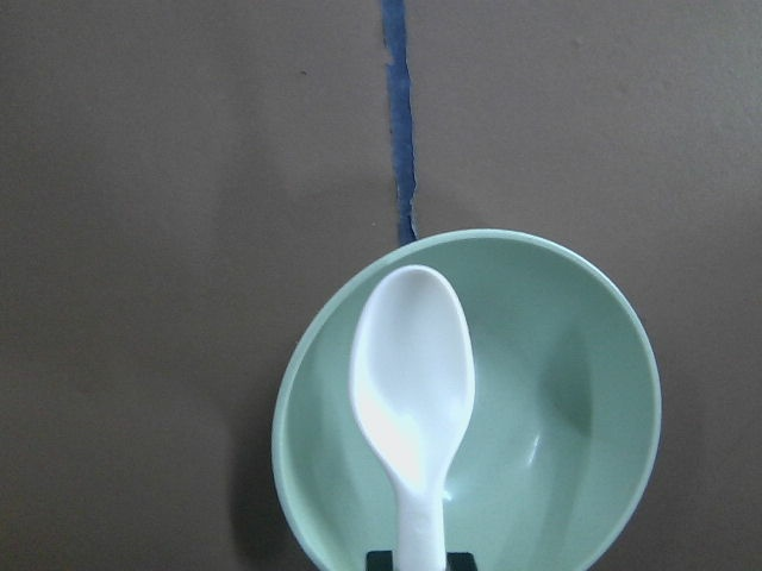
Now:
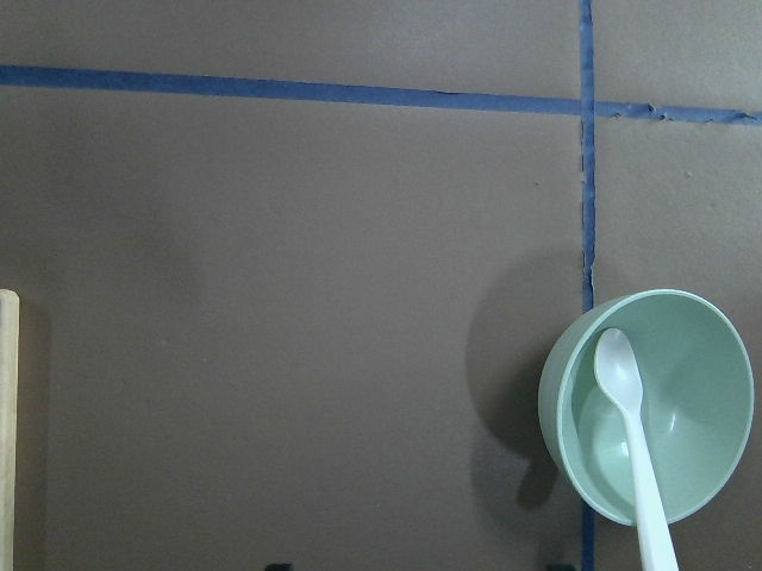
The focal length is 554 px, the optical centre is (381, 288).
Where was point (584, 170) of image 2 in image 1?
[386, 46]
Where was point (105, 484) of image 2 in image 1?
out of view
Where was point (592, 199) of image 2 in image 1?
[405, 92]
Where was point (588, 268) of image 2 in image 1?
[405, 203]
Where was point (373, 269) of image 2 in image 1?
[29, 226]
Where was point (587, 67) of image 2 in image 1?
out of view
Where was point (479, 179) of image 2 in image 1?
[198, 71]
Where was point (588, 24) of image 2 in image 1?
out of view
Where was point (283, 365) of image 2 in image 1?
out of view
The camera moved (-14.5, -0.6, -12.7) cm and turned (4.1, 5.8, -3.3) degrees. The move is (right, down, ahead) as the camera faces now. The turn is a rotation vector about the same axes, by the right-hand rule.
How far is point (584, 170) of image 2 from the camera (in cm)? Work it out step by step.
In image 1: (386, 46)
Lens distortion: small
Without the rotation = (386, 46) rotated by (-4.1, -5.8, 3.3) degrees = (343, 90)
Parallax in x = 343 − 584 = -241 px
Pixels from centre = 343 − 381 = -38 px
Depth = (focal length × move right − pixels from centre × move ahead) ÷ parallax = (554 × (-14.5) − (-38) × (-12.7)) ÷ (-241) = (-8033 − 482.6) ÷ (-241) = -8515.6 ÷ (-241) = 35.3 cm
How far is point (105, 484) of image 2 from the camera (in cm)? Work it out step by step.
In image 1: out of view, so can't triangulate
Depth ≈ 28.7 cm
